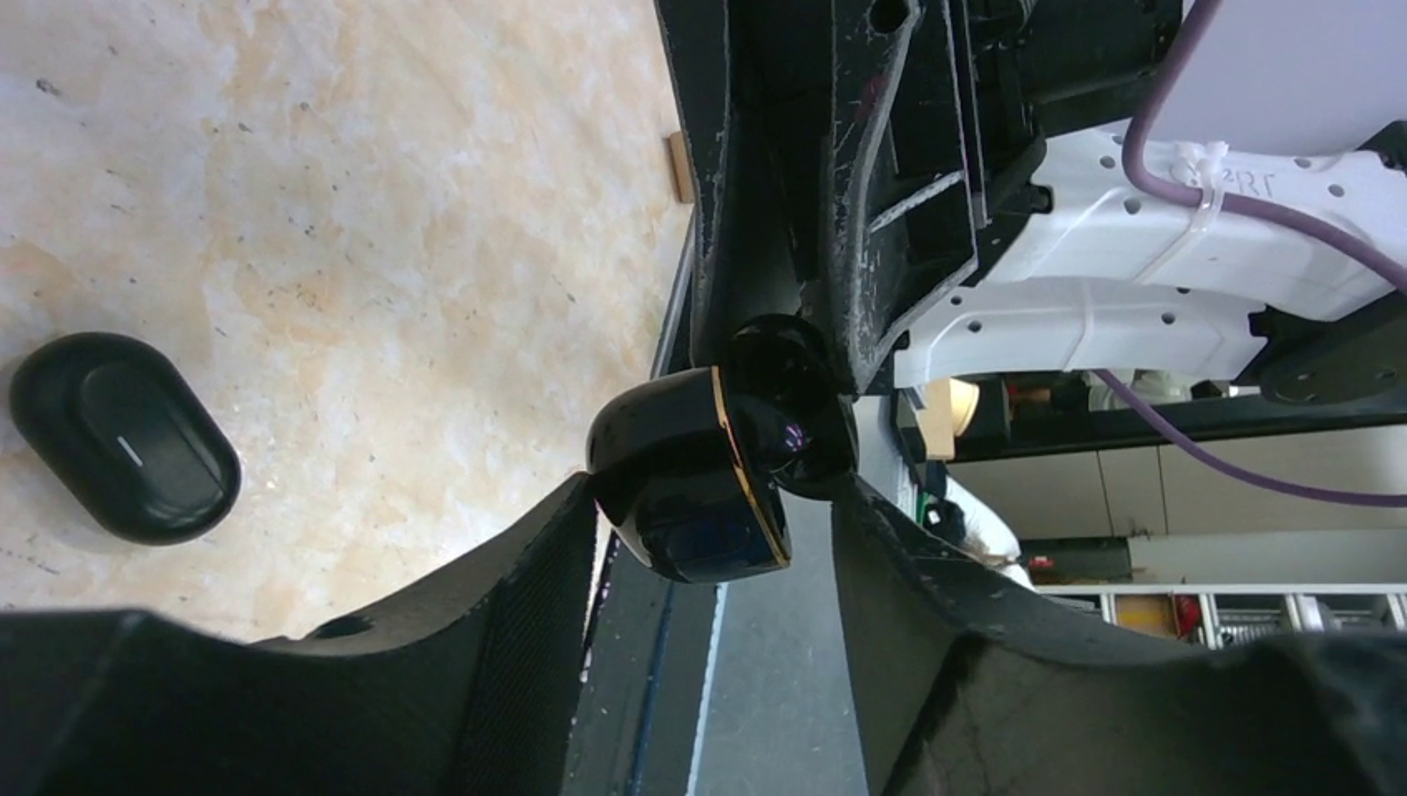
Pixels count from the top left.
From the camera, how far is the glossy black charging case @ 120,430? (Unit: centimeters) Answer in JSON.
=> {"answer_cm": 20.0}
